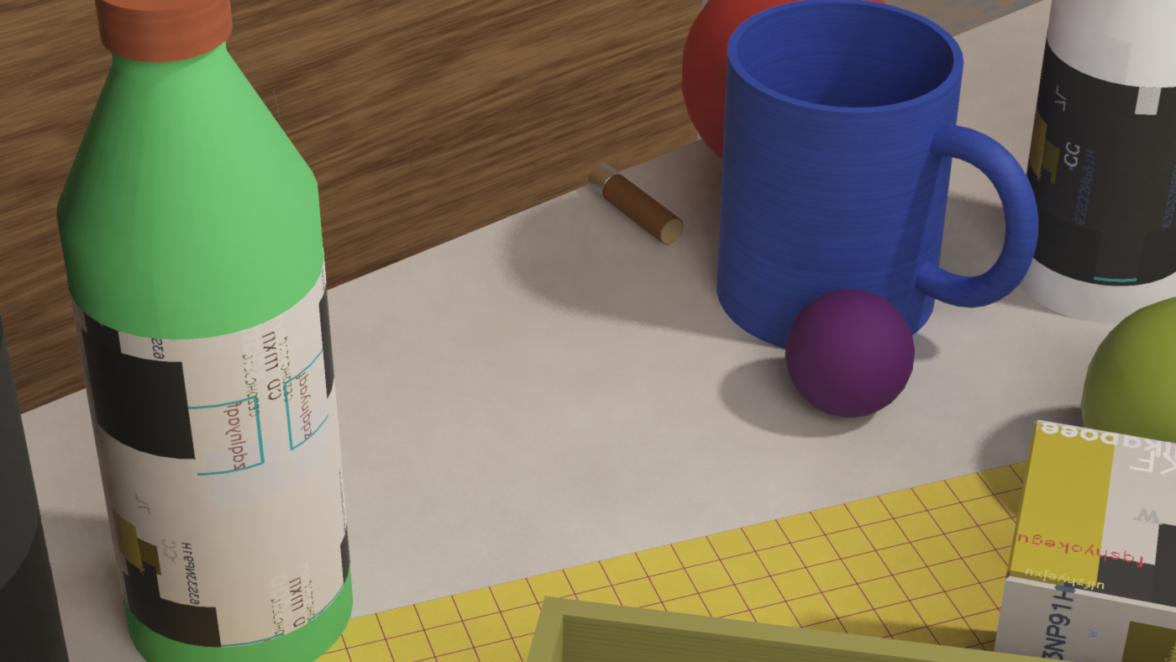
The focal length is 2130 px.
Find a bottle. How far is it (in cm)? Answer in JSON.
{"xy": [206, 349], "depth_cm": 50.3}
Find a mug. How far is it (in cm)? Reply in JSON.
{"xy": [851, 166], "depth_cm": 64.8}
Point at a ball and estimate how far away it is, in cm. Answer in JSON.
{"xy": [849, 353], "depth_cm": 63.8}
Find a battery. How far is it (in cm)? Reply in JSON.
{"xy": [635, 203], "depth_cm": 74.7}
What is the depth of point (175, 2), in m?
0.471
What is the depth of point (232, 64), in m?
0.495
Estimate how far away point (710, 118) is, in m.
0.746
